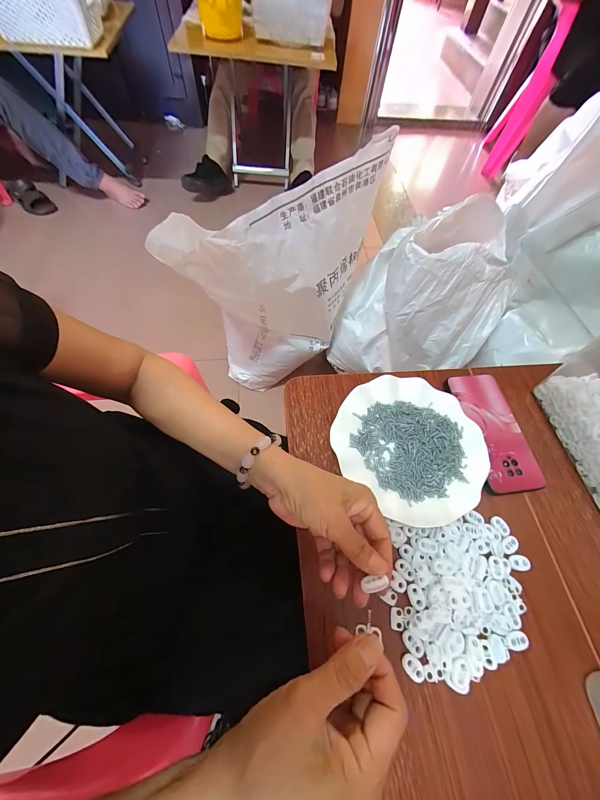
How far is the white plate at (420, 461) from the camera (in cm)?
36.3
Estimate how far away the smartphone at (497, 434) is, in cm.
38.6
